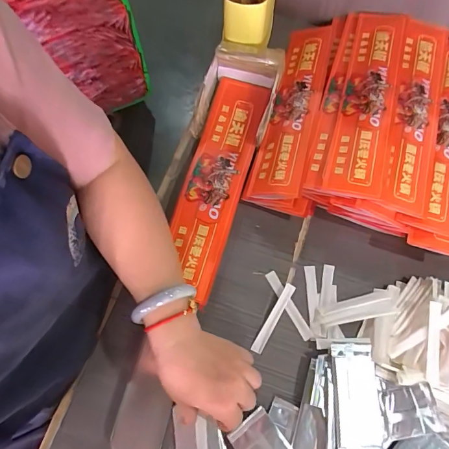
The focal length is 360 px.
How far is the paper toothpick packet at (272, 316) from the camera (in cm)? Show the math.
Edge pixels: (291, 284), (254, 353)
True size: about 9.5 cm
Size in the image = sqrt((291 - 254)^2 + (353 - 284)^2) = 78 px
Depth = focal length * true size / size in the image = 360 * 9.5 / 78 = 43.8 cm
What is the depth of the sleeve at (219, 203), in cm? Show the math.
Edge pixels: (265, 87), (199, 306)
True size: about 31.8 cm
Size in the image = sqrt((265 - 199)^2 + (306 - 87)^2) = 229 px
Depth = focal length * true size / size in the image = 360 * 31.8 / 229 = 50.0 cm
